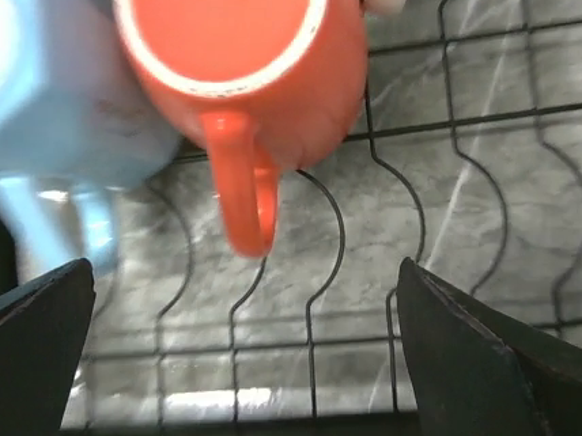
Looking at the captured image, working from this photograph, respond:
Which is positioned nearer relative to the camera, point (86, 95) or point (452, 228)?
point (86, 95)

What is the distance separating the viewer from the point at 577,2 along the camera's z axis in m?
0.254

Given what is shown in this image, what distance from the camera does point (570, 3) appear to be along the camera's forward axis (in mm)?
255

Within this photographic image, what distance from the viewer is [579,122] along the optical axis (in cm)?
25.4

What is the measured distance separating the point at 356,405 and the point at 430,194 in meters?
0.108

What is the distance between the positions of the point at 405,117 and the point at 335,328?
4.25 inches

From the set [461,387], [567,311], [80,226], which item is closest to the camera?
[461,387]

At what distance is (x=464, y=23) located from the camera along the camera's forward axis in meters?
0.258

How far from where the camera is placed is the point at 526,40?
25.6cm

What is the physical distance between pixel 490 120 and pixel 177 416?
0.698ft

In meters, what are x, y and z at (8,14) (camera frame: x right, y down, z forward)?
(-0.076, -0.055, 0.137)

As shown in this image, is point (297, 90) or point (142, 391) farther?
point (142, 391)

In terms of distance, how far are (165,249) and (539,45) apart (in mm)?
207

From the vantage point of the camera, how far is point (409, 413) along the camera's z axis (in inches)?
8.45

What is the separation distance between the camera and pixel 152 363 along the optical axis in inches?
10.69

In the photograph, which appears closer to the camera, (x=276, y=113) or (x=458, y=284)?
(x=276, y=113)

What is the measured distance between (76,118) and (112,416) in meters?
0.179

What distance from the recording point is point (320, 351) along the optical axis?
264 mm

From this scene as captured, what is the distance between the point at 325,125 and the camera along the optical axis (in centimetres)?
18.7

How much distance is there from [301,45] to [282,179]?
0.130m

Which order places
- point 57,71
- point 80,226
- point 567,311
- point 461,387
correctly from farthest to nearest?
1. point 567,311
2. point 80,226
3. point 57,71
4. point 461,387

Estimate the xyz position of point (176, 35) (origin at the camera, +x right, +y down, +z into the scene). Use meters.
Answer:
(-0.031, -0.049, 0.140)

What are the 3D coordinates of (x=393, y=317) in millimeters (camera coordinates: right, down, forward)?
(49, 48, 261)
